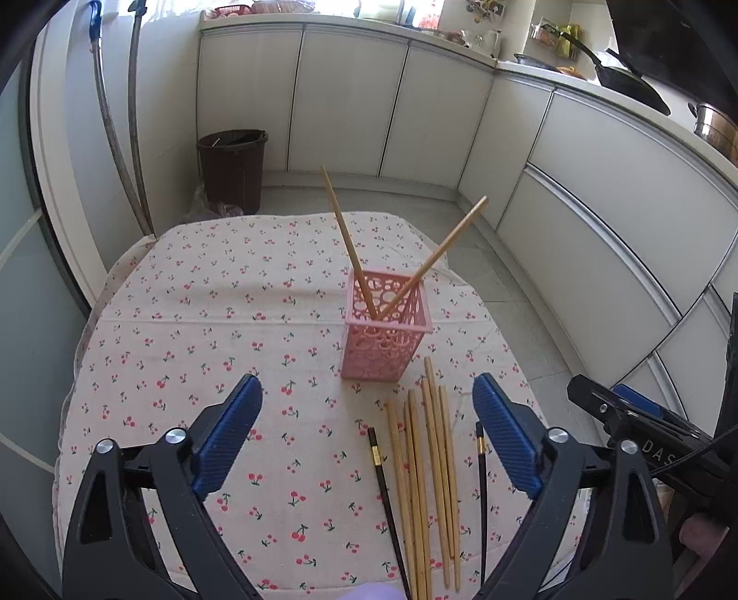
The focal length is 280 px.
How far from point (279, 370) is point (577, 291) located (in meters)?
0.804

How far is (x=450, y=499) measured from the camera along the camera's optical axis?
0.743 feet

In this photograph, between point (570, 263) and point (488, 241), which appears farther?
point (488, 241)

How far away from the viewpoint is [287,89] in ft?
2.718

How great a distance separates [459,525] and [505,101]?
1.301 m

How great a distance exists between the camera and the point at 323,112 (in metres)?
0.935

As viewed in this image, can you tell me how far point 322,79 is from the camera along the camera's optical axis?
2.714 feet

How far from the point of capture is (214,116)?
2.717 feet

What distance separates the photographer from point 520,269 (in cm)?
95.3

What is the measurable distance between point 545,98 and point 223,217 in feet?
3.885

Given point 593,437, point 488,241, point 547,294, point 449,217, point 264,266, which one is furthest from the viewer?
point 449,217

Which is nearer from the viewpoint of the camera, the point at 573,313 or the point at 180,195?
the point at 573,313

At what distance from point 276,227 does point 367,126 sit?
0.803 metres

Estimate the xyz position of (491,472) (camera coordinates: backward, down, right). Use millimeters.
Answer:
(-254, 190, 136)

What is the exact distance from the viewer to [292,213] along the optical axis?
1.027 meters

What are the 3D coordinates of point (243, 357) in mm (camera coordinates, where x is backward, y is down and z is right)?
(-304, 65, -146)

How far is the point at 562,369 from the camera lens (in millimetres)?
724

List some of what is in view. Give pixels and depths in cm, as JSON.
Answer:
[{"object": "brown waste bin", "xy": [233, 168], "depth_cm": 77.8}, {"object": "pink perforated holder", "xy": [385, 329], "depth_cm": 25.0}, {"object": "small table", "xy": [184, 295], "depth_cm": 34.5}]
